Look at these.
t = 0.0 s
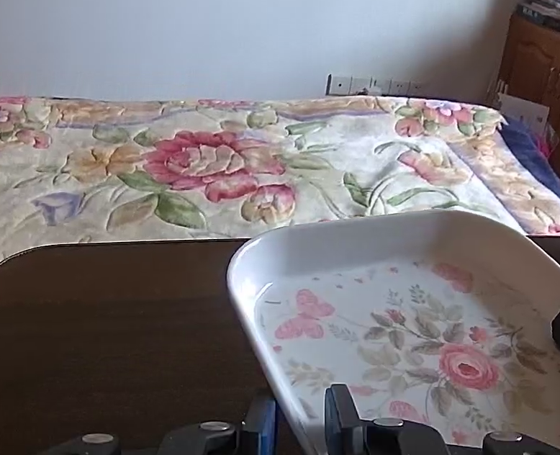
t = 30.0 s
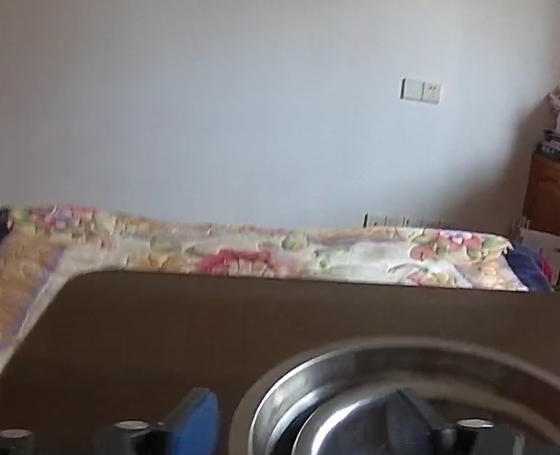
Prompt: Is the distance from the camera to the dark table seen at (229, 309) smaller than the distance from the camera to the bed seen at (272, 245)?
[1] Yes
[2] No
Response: [1] Yes

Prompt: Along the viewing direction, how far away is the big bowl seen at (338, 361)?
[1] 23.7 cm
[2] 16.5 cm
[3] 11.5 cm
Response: [1] 23.7 cm

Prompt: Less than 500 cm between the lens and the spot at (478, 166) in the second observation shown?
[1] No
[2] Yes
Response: [2] Yes

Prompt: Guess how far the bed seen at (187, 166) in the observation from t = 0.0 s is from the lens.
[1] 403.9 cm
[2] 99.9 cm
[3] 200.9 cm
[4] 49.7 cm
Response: [2] 99.9 cm

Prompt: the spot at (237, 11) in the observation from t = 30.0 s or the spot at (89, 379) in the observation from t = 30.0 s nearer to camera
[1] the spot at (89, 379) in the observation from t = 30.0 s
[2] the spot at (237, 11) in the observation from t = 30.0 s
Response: [1] the spot at (89, 379) in the observation from t = 30.0 s

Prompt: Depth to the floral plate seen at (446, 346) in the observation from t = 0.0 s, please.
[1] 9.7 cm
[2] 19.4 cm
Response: [2] 19.4 cm

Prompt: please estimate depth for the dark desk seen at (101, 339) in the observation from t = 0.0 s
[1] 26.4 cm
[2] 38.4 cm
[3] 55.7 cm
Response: [1] 26.4 cm

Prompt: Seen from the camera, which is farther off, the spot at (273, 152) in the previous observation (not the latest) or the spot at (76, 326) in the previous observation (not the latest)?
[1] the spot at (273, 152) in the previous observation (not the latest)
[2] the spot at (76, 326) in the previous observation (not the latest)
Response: [1] the spot at (273, 152) in the previous observation (not the latest)

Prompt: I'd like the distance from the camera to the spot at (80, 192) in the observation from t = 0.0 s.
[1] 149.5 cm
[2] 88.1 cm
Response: [2] 88.1 cm

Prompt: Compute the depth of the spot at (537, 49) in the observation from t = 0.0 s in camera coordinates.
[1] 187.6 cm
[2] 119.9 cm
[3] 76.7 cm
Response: [1] 187.6 cm

